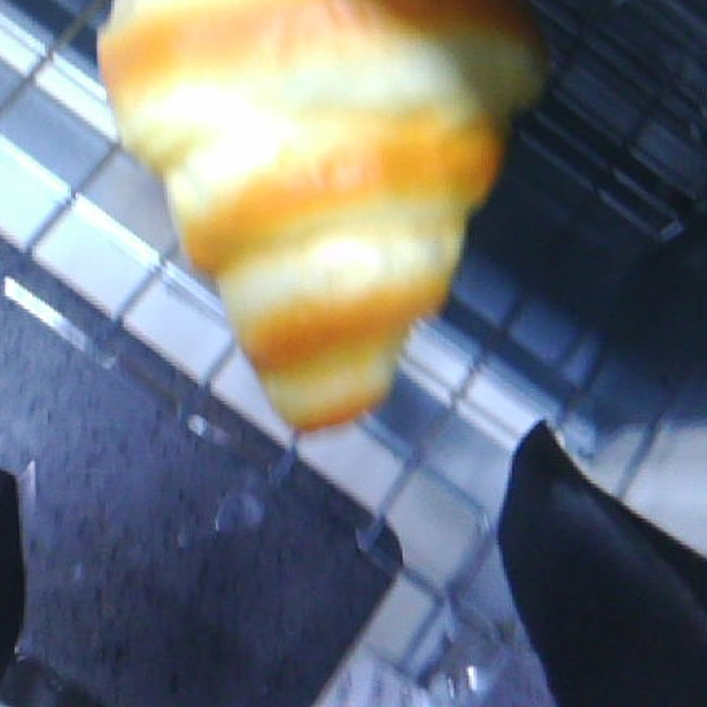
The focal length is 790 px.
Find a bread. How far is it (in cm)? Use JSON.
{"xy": [319, 87], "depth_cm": 13.9}
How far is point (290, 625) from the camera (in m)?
0.224
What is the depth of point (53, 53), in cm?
21.8
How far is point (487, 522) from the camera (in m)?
0.212
